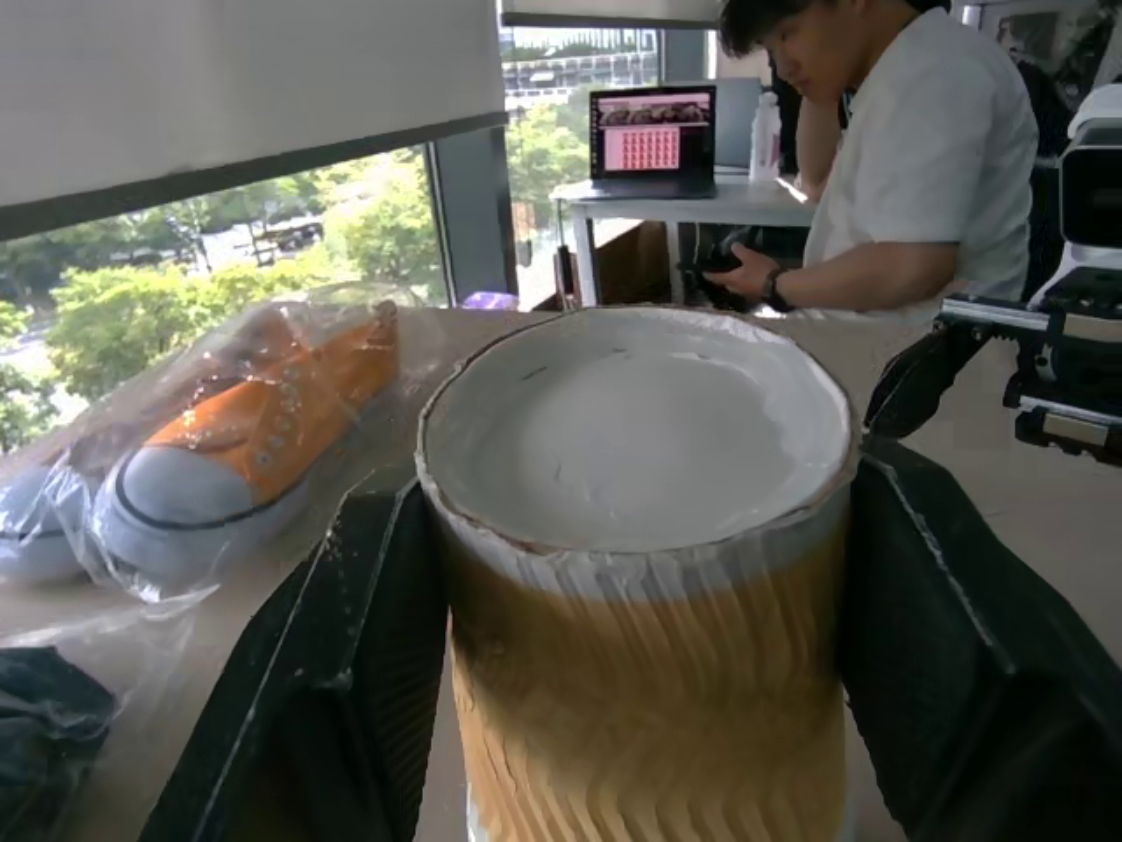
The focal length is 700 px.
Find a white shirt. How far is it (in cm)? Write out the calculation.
Position in the image: (933, 165)
Opposite edges: (846, 131), (1030, 167)
Size in the image = √((1030 - 846)² + (167 - 131)²) = 187 px
True size ≈ 22.5 cm
Distance from the camera = focal length × true size / size in the image = 700 × 22.5 / 187 = 84.2 cm
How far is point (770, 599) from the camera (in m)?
0.067
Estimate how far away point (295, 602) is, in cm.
6.5
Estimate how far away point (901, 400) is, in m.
0.228
